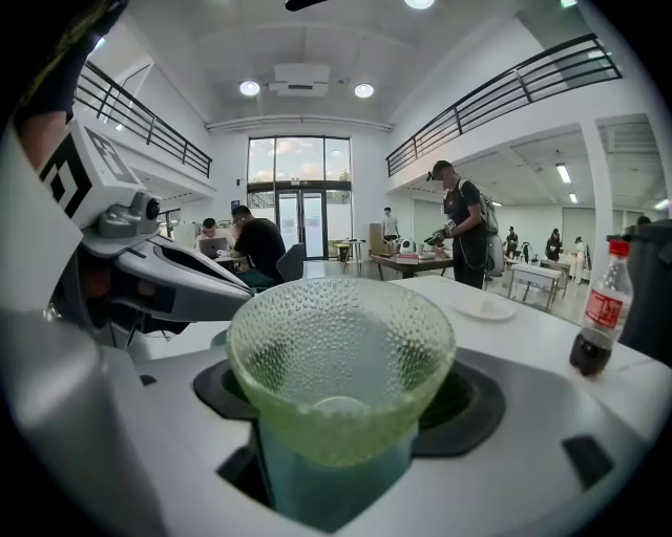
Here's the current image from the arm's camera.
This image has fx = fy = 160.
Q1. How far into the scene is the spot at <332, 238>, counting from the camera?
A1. 539.5 centimeters.

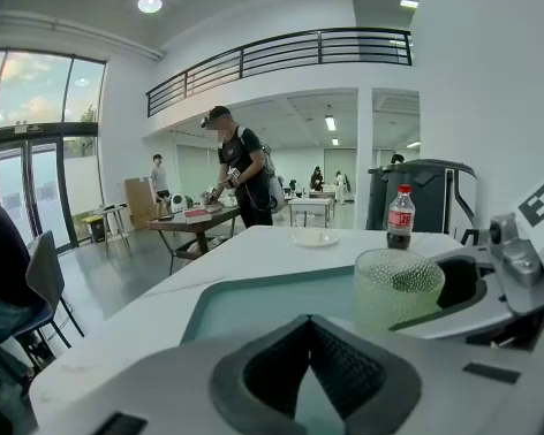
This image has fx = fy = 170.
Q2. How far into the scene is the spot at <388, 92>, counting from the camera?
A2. 199.5 centimeters.

